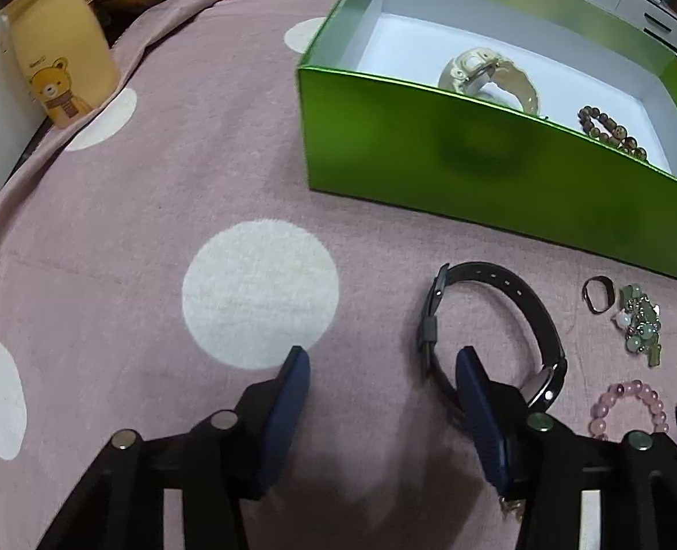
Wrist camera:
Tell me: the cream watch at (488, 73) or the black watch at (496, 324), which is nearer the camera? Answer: The black watch
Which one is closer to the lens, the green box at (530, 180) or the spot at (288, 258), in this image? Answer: The green box at (530, 180)
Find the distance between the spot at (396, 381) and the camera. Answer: 14 cm
